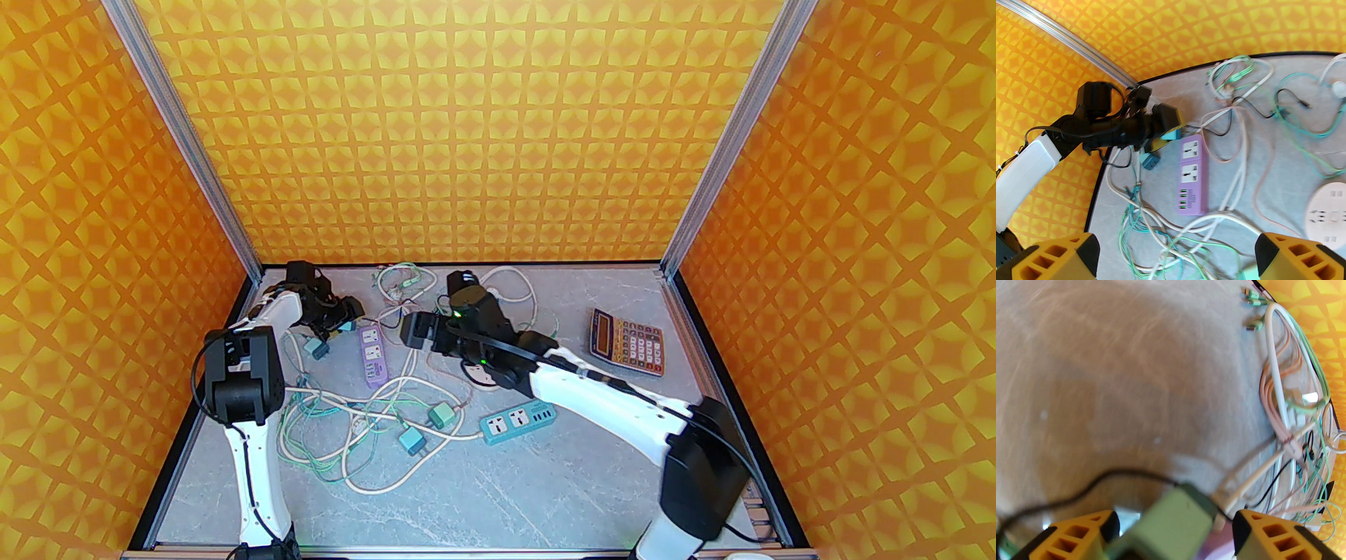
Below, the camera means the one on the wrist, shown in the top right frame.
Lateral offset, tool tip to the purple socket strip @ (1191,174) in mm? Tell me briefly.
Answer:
That's 32 mm right.
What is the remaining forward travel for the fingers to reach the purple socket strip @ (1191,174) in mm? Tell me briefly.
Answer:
226 mm in the pointing direction.
